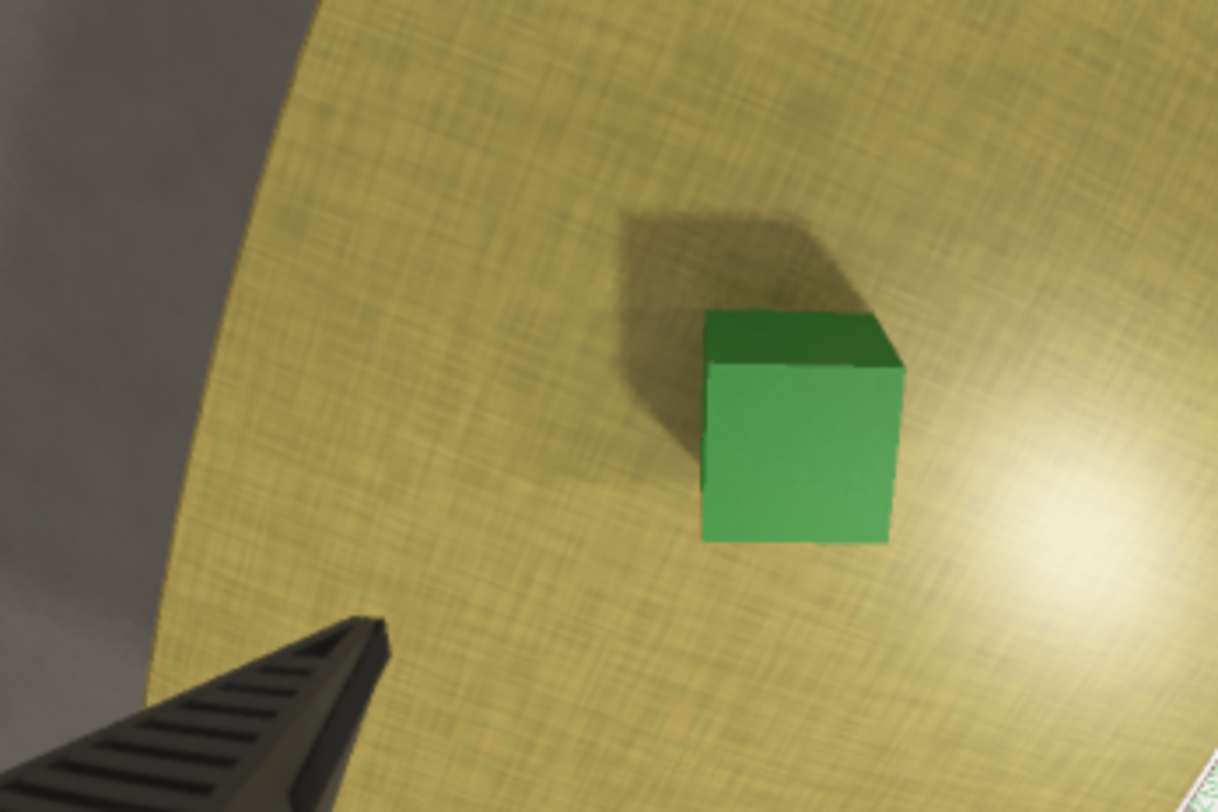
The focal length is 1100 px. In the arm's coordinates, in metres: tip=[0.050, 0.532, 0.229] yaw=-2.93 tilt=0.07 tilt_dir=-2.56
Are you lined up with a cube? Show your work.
Cube: pixel (799, 428)
Spot straight below the gripper: (744, 287)
Offset right in the image: about 0.010 m
Offset up in the image: about -0.021 m
Image right, in the arm's axes = (cos(yaw), sin(yaw)) = (cos(-2.93), sin(-2.93)) = (-0.978, -0.210)
Image up, in the arm's axes = (-sin(yaw), cos(yaw)) = (0.210, -0.978)
Move = offset right * image right + offset up * image up = 0.010 * (-0.978, -0.210) + (-0.021) * (0.210, -0.978) = (-0.014, 0.018) m
Target = tip + move = (0.050, 0.532) + (-0.014, 0.018) = (0.036, 0.550) m
Length of the move = sqrt((-0.014)^2 + 0.018^2) = 0.023 m
Lined up (within 0.02 m)? 0.023 >= 0.02, so no
